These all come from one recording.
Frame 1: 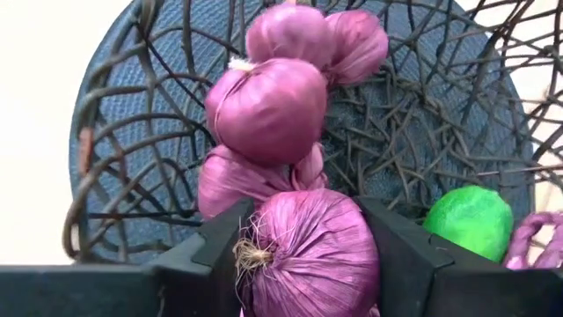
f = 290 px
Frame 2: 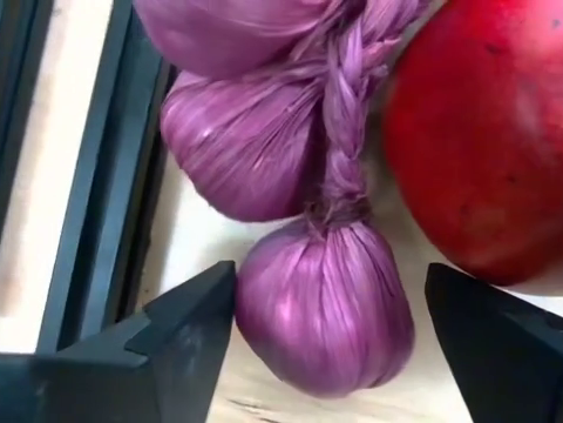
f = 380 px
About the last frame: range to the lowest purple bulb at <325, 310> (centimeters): 8.5
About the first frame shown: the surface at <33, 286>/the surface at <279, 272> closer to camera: surface at <33, 286>
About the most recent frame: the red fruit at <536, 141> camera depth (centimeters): 6.2
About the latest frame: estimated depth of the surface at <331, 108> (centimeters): 8.1
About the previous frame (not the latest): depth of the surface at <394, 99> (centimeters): 23.4
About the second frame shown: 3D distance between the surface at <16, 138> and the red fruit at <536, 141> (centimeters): 15.0
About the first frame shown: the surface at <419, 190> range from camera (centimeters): 22.7
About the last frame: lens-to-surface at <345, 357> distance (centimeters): 8.4
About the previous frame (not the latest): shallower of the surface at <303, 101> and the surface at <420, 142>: surface at <303, 101>
